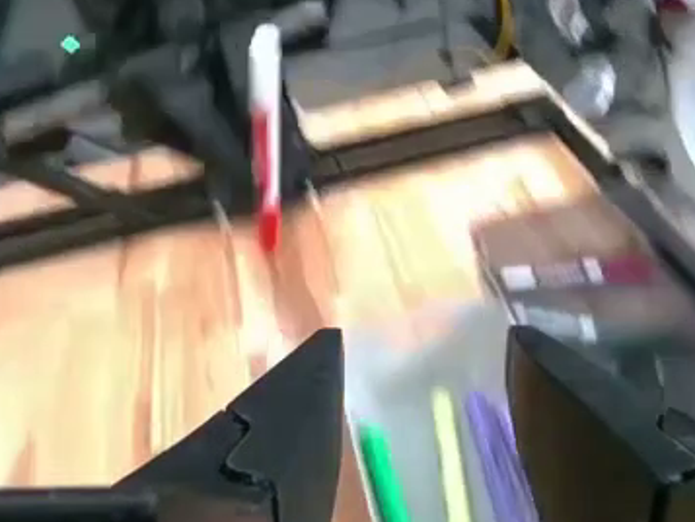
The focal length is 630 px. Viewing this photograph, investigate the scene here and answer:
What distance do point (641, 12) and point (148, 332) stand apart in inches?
83.22

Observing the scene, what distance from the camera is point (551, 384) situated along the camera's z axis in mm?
82

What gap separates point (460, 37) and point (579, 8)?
3.258 ft

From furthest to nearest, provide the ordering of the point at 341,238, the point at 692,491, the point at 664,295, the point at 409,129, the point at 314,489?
the point at 409,129 > the point at 341,238 > the point at 664,295 > the point at 314,489 > the point at 692,491

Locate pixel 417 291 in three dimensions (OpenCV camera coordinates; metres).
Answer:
(0.069, 0.029, 0.611)

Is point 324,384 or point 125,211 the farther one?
point 125,211

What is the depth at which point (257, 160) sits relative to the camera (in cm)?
28.4

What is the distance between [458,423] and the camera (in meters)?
0.486

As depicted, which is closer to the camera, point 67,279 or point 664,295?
point 664,295

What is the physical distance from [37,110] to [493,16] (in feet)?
9.144

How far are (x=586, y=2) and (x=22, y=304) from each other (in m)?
1.947

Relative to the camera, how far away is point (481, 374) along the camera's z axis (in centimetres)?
51.5

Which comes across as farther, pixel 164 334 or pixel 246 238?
pixel 246 238

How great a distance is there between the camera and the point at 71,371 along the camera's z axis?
23.82 inches

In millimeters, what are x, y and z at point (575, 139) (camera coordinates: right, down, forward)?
(271, -145, 735)

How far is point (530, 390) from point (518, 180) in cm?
65.4

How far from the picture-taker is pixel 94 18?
0.933ft

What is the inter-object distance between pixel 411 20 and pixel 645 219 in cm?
280.1

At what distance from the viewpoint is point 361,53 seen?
296.9 cm

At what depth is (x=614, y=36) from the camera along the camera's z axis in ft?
6.629

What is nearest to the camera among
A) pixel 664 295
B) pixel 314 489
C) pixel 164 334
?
pixel 314 489

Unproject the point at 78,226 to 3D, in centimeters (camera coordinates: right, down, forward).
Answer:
(-31.5, -4.1, 74.7)

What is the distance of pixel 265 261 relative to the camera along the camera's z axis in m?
0.677
